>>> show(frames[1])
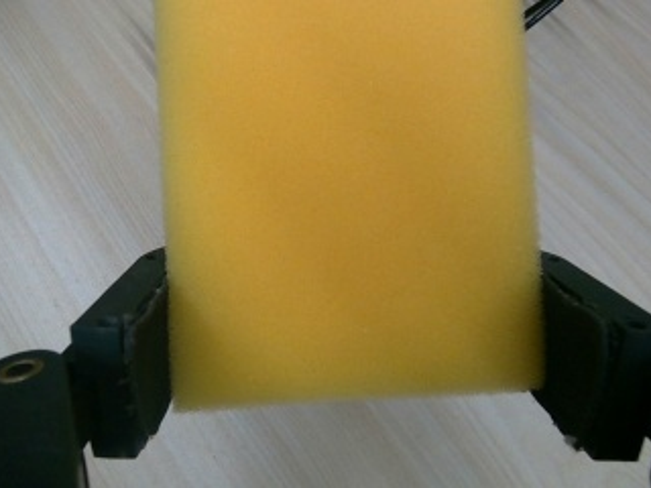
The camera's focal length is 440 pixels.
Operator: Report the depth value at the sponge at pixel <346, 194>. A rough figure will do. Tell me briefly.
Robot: About 8 cm from the camera.
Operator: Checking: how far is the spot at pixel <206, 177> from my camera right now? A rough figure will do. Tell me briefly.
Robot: Around 8 cm.
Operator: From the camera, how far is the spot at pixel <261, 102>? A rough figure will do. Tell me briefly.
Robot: Depth: 8 cm.
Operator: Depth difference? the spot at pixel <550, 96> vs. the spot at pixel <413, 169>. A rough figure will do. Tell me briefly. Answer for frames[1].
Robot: About 16 cm further away.
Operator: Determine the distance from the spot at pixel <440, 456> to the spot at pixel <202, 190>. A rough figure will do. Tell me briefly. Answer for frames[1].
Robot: About 17 cm apart.
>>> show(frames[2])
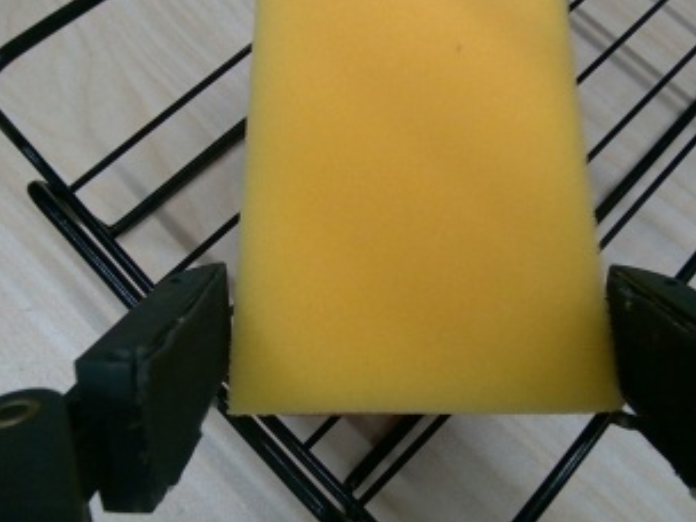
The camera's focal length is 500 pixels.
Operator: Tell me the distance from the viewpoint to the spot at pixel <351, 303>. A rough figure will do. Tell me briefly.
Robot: I'd say 8 cm.
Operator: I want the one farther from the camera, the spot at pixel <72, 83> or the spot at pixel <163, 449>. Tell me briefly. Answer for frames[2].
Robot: The spot at pixel <72, 83> sits farther back.
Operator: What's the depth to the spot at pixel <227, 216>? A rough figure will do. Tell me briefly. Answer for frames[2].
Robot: Approximately 16 cm.
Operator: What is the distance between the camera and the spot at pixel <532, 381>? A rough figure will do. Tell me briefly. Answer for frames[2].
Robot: 8 cm from the camera.
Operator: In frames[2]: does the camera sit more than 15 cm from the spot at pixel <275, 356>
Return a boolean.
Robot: False
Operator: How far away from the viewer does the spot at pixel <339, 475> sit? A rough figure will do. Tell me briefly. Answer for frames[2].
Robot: 14 cm, roughly.
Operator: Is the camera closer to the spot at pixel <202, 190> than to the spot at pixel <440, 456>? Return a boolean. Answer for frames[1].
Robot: True
